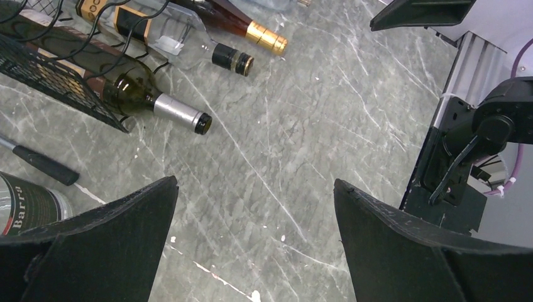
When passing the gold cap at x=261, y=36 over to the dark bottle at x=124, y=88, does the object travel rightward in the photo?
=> no
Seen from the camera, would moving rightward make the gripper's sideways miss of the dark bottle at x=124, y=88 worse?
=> yes
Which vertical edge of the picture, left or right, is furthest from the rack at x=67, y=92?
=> right
